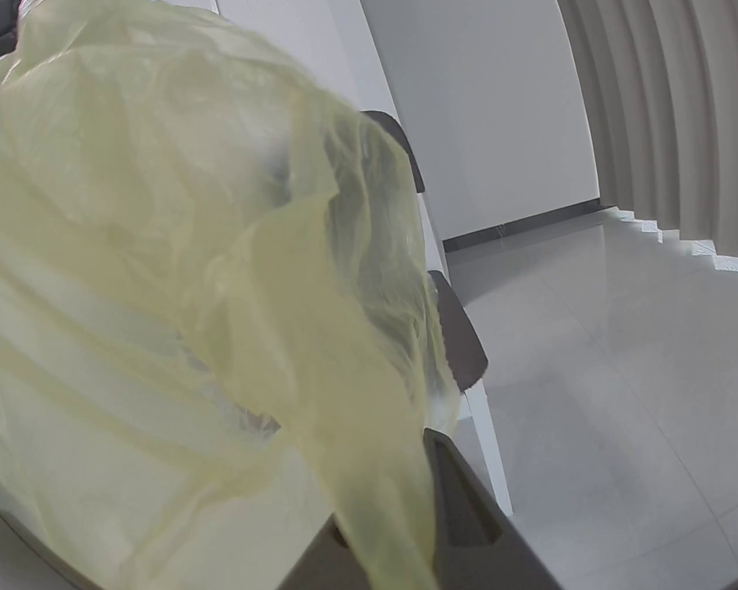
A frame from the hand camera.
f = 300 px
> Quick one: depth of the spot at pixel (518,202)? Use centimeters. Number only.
173.2
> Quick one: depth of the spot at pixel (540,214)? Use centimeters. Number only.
173.9
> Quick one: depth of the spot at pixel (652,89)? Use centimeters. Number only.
78.8
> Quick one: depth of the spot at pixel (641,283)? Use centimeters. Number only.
89.9
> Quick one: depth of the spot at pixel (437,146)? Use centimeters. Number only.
168.7
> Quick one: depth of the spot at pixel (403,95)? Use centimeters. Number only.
158.7
